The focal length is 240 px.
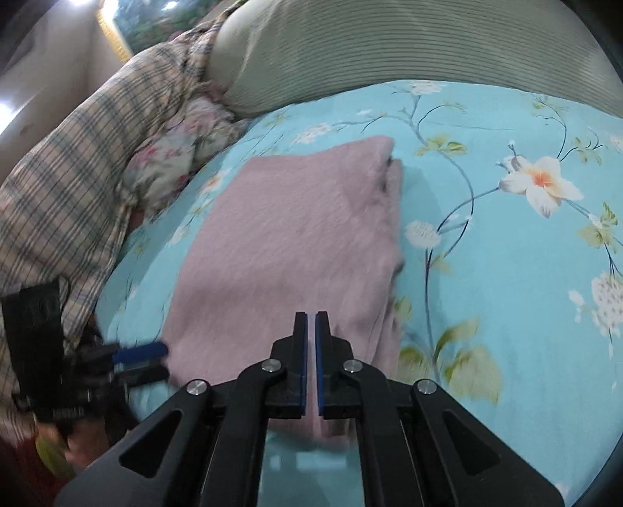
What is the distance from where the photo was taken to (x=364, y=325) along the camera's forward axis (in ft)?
0.450

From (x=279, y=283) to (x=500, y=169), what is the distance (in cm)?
27.7

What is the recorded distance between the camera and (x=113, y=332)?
306 mm

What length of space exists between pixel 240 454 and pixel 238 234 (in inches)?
8.17

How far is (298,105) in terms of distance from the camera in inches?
20.00

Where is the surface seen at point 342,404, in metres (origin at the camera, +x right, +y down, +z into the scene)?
(0.011, 0.045, 0.065)

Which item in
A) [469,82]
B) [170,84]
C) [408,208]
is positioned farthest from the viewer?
[170,84]

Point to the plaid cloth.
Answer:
[78,164]

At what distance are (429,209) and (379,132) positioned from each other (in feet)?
0.597

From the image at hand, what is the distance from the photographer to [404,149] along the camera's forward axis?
0.285 meters

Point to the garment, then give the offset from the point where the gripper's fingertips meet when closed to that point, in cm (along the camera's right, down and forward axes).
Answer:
[288, 242], offset (-1.8, -5.1, 7.1)

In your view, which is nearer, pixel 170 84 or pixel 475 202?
pixel 475 202

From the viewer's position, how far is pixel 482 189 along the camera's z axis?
0.665 ft

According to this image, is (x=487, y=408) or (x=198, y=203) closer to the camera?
(x=487, y=408)

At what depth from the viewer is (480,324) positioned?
0.433ft

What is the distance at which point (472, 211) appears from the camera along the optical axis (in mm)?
195

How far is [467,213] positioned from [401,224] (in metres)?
0.071

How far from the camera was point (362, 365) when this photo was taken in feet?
0.259

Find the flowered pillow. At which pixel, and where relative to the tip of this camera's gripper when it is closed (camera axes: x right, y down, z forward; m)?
(175, 155), offset (-0.365, -0.322, 0.415)

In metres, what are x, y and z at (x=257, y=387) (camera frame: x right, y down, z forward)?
(-0.016, 0.041, 0.069)
